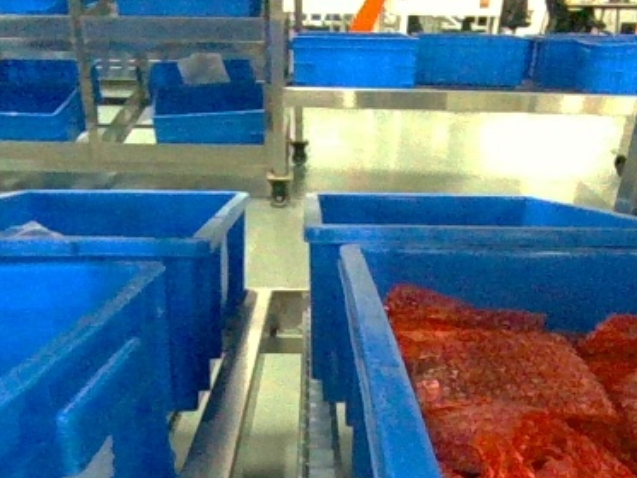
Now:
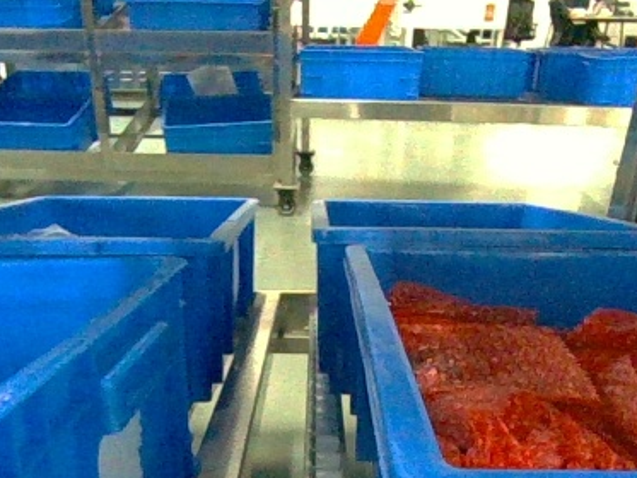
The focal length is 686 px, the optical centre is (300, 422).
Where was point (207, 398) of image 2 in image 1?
[193, 407]
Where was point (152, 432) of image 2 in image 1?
[127, 458]
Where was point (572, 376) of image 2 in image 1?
[587, 389]
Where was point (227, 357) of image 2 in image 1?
[215, 362]
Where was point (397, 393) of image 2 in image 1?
[401, 435]
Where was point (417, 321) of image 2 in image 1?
[417, 327]
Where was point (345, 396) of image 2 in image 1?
[340, 405]
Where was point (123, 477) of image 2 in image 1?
out of view
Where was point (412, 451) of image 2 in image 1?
out of view
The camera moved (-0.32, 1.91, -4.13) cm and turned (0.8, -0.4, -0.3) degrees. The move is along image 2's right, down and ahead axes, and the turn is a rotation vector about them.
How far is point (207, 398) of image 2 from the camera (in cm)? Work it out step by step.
In image 1: (193, 407)
Lens distortion: small
With the camera's turn undone = (193, 407) rotated by (-0.8, 0.4, 0.3) degrees = (198, 416)
Shift in y = 416 - 398 = 18 px
Pixels from centre = 416 - 422 = -6 px
Depth = (focal length * move down - pixels from centre * move ahead) / shift = (686 * 1.91 - (-6) * (-4.13)) / 18 = (1310.26 - 24.78) / 18 = 1285.48 / 18 = 71.4 cm
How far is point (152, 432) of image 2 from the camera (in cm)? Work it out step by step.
In image 1: (127, 458)
Lens distortion: small
With the camera's turn undone = (127, 458) rotated by (-0.8, 0.4, 0.3) degrees = (132, 467)
Shift in y = 467 - 432 = 35 px
Pixels from centre = 467 - 422 = 45 px
Depth = (focal length * move down - pixels from centre * move ahead) / shift = (686 * 1.91 - 45 * (-4.13)) / 35 = (1310.26 - (-185.85)) / 35 = 1496.11 / 35 = 42.7 cm
